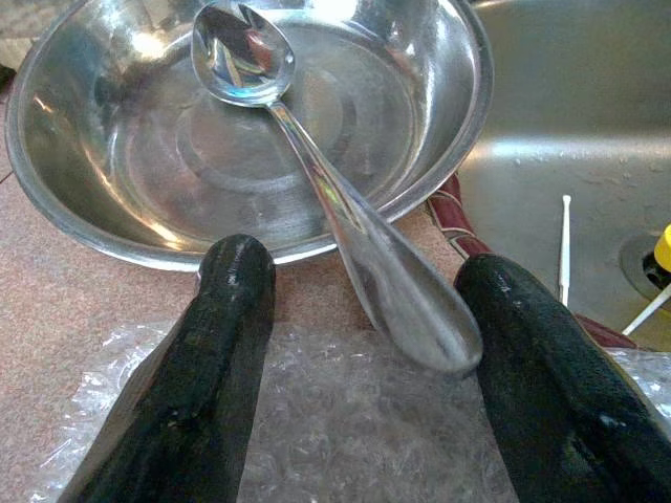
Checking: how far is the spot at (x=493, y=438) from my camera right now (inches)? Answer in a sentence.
The distance from the camera to the spot at (x=493, y=438) is 3.3 inches.
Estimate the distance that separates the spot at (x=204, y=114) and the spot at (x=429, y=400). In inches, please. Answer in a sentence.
As the crow flies, the spot at (x=204, y=114) to the spot at (x=429, y=400) is 5.8 inches.
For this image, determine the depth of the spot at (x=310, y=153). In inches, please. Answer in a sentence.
Along the camera's viewing axis, the spot at (x=310, y=153) is 5.8 inches out.
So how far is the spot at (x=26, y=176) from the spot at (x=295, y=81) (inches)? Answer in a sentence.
In the real scene, the spot at (x=26, y=176) and the spot at (x=295, y=81) are separated by 4.2 inches, point to point.
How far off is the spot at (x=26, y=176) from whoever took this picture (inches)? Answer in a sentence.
In camera coordinates, the spot at (x=26, y=176) has a depth of 5.0 inches.
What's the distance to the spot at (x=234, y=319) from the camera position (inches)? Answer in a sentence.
The camera sees the spot at (x=234, y=319) at a depth of 2.8 inches.
